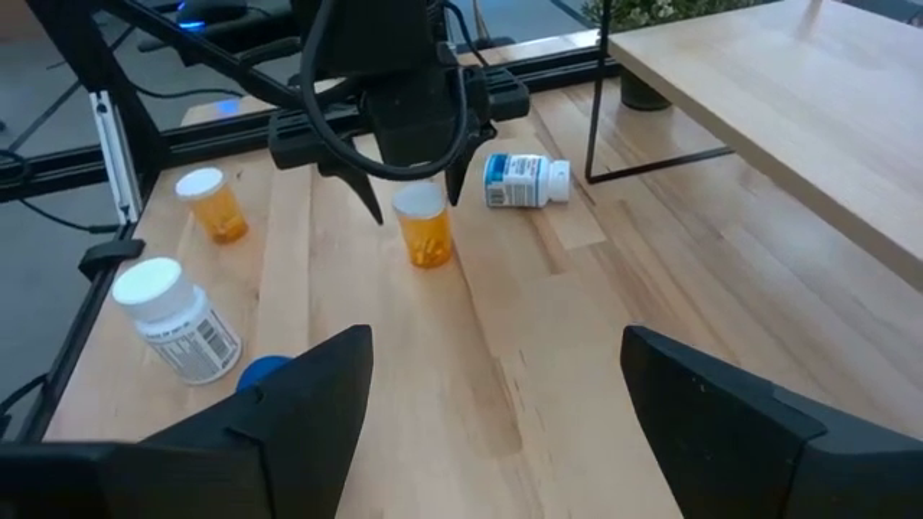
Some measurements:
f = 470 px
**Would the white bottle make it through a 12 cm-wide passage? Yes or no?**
yes

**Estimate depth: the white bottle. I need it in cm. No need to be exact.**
It's roughly 44 cm from the lens.

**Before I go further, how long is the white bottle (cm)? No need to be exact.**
It's 8 cm long.

